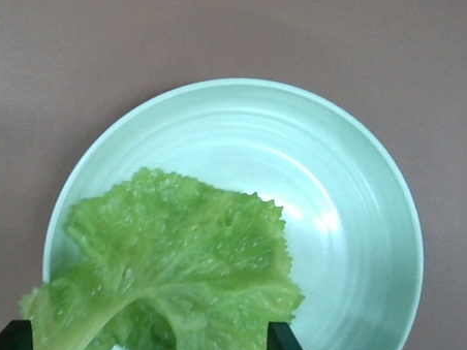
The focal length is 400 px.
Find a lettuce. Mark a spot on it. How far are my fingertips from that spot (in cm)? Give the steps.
Where the fingertips would meet: pixel (149, 344), depth ~ 16.4 cm
Lettuce: pixel (179, 281), depth ~ 20.9 cm
Ahead = object depth - fingertip depth = 20.9 - 16.4 = 4.5 cm
Right of the fingertips ~ 1.3 cm
Down from the fingertips ~ -1.6 cm
Distance = sqrt(ahead**2 + right**2 + down**2) = sqrt(4.5**2 + 1.3**2 + (-1.6)**2) = 4.9 cm
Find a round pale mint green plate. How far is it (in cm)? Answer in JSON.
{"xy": [267, 137], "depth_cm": 21.9}
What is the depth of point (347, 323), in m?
0.231
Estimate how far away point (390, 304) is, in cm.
22.1
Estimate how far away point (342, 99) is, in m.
0.231
